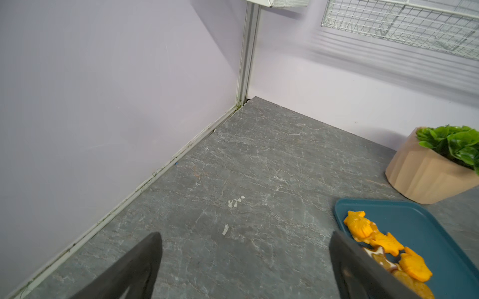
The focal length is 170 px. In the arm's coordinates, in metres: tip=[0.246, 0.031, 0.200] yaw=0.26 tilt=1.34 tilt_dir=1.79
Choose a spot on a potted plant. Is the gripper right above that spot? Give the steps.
Potted plant: at (433, 168)
Where the gripper would land: below the image
Gap right in the image ≈ 0.390 m
Gap up in the image ≈ 0.180 m
Image right, in the arm's axes = (cos(yaw), sin(yaw)) = (cos(0.26), sin(0.26)) = (0.966, 0.257)
Image up, in the arm's axes = (-sin(yaw), cos(yaw)) = (-0.257, 0.966)
Move = gap right × image right + gap up × image up = 0.390 × (0.966, 0.257) + 0.180 × (-0.257, 0.966) = (0.330, 0.274) m
Target = tip + move = (0.246, 0.031) + (0.330, 0.274) = (0.576, 0.305) m
Length of the move = √(0.330² + 0.274²) = 0.429 m
Lined up (within 0.02 m)? 0.429 ≥ 0.02, so no
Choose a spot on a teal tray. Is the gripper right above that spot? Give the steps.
Teal tray: at (403, 218)
Where the gripper would land: below the image
Gap right in the image ≈ 0.365 m
Gap up in the image ≈ 0.131 m
Image right, in the arm's axes = (cos(yaw), sin(yaw)) = (cos(0.26), sin(0.26)) = (0.966, 0.257)
Image up, in the arm's axes = (-sin(yaw), cos(yaw)) = (-0.257, 0.966)
Move = gap right × image right + gap up × image up = 0.365 × (0.966, 0.257) + 0.131 × (-0.257, 0.966) = (0.319, 0.220) m
Target = tip + move = (0.246, 0.031) + (0.319, 0.220) = (0.565, 0.251) m
Length of the move = √(0.319² + 0.220²) = 0.388 m
Lined up (within 0.02 m)? 0.388 ≥ 0.02, so no
